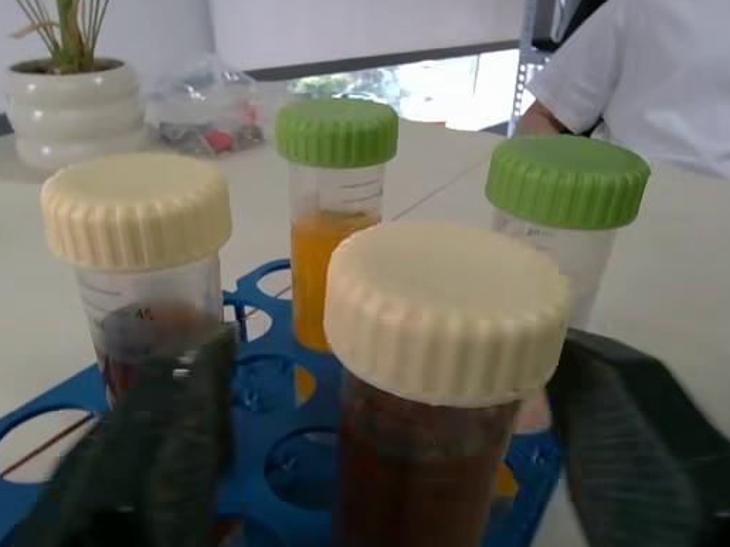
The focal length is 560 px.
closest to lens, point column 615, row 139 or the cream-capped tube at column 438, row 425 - the cream-capped tube at column 438, row 425
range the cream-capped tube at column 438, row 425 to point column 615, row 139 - 89 cm
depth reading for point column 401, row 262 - 8 cm
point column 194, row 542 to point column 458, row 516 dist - 4 cm
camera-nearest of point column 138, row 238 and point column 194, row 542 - point column 194, row 542
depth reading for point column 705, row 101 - 76 cm
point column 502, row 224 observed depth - 13 cm
